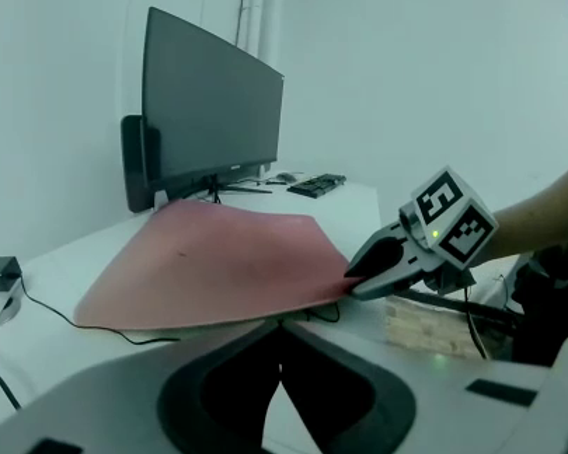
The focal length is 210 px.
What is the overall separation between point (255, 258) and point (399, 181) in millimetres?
1061

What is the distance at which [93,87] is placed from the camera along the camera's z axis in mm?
337

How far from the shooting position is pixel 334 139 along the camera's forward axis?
113.8 cm

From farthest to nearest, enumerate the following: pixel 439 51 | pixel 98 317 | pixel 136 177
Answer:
pixel 439 51, pixel 136 177, pixel 98 317

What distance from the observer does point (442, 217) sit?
190 mm

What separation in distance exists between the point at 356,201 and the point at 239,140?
0.53 meters

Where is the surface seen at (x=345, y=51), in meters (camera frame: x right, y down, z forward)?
(0.344, -0.947, 0.921)

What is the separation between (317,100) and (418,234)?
110.9 cm

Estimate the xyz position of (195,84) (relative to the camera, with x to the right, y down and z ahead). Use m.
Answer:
(-0.203, -0.331, 0.410)

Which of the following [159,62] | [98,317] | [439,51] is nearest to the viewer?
[98,317]

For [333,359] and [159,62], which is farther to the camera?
[159,62]

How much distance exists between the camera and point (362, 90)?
988 millimetres

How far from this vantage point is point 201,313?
26.2cm

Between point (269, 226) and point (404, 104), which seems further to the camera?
point (404, 104)

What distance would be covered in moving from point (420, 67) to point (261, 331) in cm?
137.8

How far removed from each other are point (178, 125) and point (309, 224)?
0.41m

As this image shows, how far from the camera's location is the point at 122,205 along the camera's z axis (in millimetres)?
491

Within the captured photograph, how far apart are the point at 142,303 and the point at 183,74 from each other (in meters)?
0.46

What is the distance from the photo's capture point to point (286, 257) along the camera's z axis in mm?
416

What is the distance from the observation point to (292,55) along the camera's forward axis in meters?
1.00

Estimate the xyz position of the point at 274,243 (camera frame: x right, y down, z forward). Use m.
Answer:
(-0.021, 0.035, 0.459)

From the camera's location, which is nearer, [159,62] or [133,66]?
[159,62]

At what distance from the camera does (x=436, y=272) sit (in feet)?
0.71
